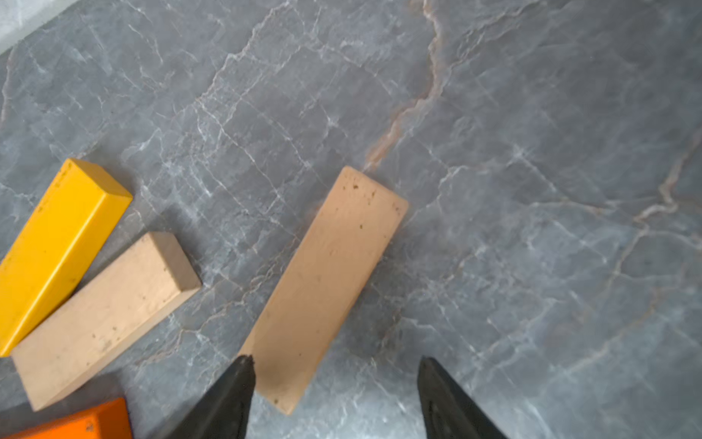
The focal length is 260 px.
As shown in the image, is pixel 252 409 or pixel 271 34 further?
pixel 271 34

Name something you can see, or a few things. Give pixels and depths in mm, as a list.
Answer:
- loose blocks [106, 311]: 106 mm

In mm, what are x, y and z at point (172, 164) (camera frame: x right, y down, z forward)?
(-90, -26, 124)

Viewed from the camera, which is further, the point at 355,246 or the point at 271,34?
the point at 271,34

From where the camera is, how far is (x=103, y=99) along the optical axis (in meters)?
0.133

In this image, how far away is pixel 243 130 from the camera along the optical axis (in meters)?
0.121

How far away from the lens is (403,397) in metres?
0.103

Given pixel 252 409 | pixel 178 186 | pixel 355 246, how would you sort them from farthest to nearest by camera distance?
pixel 178 186 > pixel 355 246 > pixel 252 409

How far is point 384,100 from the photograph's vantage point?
0.115 metres

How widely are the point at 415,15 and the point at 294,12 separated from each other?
5.7 cm

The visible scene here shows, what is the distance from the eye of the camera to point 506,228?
10.5cm

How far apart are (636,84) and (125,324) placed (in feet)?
0.740

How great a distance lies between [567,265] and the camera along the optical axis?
10.1cm

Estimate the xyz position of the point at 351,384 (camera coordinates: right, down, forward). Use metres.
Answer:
(0.000, 0.064, 0.106)

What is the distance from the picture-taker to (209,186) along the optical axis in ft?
0.397

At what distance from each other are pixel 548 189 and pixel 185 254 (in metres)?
0.161

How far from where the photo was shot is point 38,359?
4.24 inches

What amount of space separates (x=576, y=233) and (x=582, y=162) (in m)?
0.026
